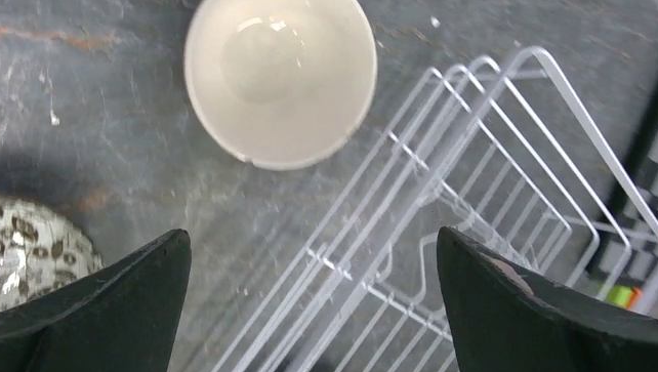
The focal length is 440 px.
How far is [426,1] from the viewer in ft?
1.159

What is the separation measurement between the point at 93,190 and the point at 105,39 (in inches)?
3.74

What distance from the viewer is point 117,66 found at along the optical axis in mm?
268

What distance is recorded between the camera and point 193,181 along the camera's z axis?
0.309m

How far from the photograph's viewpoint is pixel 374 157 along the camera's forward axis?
0.372 metres

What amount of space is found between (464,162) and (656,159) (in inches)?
11.12

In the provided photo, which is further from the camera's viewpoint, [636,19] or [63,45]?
[636,19]

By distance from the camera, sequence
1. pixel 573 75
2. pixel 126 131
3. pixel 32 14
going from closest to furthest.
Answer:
pixel 32 14 → pixel 126 131 → pixel 573 75

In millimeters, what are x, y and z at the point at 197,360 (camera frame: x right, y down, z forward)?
(-105, 139, 351)

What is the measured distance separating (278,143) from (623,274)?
52.0 cm

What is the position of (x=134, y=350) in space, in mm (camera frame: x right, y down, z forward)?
(-45, 38, 102)

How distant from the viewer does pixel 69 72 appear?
10.12 inches

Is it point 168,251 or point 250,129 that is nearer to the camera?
point 168,251

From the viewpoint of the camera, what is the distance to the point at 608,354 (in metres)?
0.063

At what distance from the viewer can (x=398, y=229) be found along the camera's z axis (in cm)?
40.7

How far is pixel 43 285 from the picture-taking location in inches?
9.53

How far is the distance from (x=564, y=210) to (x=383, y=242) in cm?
24.5

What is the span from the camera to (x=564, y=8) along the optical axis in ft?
1.385

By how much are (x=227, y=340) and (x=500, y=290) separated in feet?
1.003

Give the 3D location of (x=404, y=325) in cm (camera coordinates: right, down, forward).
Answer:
(7.5, 13.9, 44.6)

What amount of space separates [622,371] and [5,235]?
257 mm

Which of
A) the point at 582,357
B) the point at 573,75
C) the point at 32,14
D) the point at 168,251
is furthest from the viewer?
the point at 573,75

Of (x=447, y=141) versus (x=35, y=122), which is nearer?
(x=35, y=122)
